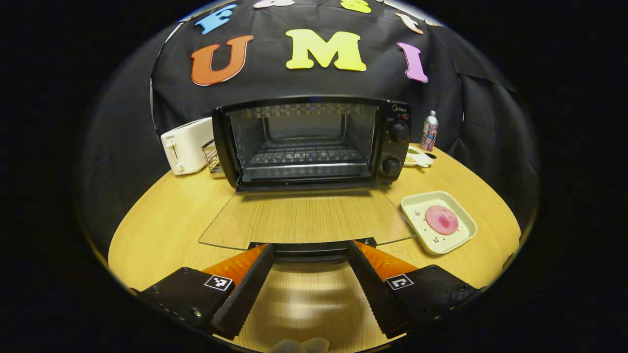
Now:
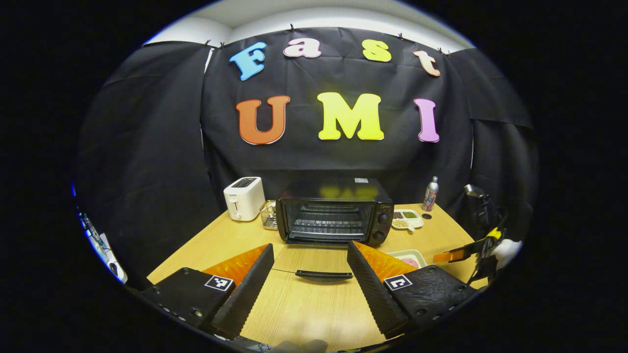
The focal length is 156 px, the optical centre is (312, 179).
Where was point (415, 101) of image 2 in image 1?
[398, 44]
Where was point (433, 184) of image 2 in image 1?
[432, 118]
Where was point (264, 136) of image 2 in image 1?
[219, 74]
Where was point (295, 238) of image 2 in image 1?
[252, 181]
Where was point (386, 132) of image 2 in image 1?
[369, 64]
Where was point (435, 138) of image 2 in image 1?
[424, 79]
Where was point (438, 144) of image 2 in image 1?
[427, 86]
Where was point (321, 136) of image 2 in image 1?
[289, 65]
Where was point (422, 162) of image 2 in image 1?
[411, 99]
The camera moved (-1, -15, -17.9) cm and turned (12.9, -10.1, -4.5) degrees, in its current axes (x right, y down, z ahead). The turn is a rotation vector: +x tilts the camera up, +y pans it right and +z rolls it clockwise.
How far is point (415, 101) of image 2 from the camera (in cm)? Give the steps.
Same point in image 1: (398, 44)
Lens distortion: too large to triangulate
Depth ≈ 62.1 cm
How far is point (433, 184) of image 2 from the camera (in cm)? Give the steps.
Same point in image 1: (432, 118)
Lens distortion: too large to triangulate
Depth ≈ 55.1 cm
